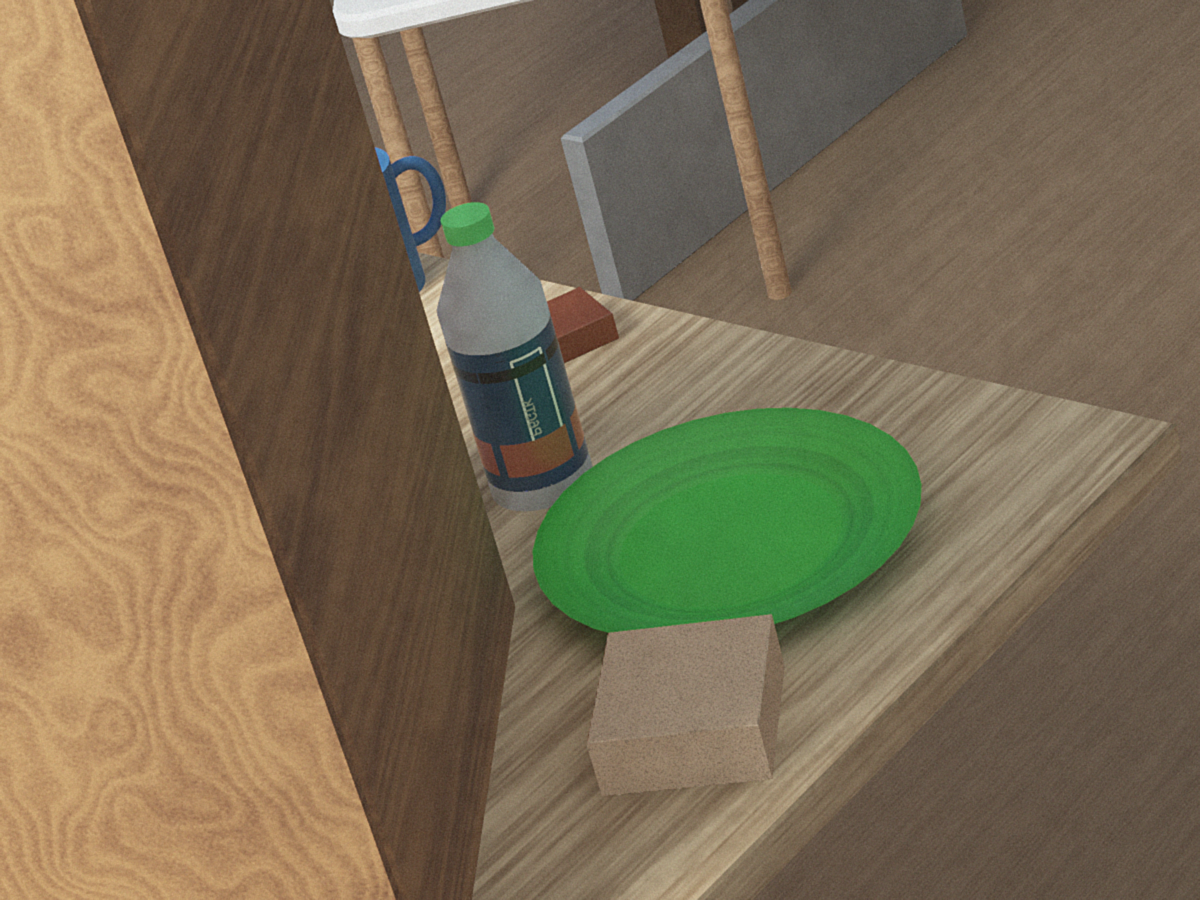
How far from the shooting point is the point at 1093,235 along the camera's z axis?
10.625ft

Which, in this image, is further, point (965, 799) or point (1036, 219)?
point (1036, 219)

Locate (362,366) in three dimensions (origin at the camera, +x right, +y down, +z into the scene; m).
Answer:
(-0.120, -0.042, 1.428)

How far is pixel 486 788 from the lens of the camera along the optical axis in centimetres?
154.5

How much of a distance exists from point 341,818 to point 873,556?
423 millimetres

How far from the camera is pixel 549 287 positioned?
2.015 meters

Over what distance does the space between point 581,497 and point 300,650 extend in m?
0.495

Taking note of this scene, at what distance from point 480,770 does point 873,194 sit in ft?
6.584

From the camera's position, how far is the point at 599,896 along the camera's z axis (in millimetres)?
1453

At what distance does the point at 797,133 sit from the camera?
11.553ft

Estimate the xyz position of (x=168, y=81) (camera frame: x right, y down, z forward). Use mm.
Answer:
(-181, -155, 1190)

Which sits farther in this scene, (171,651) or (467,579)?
(467,579)

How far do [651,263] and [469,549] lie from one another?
1.796m

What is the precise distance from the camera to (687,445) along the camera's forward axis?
1769 millimetres

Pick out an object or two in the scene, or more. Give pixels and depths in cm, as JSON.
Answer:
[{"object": "box", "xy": [687, 706], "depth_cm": 150.6}, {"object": "plate", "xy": [727, 520], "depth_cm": 170.7}]

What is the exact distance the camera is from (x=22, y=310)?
46.40 inches

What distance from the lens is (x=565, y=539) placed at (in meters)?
1.711

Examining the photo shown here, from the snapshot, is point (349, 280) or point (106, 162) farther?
point (349, 280)
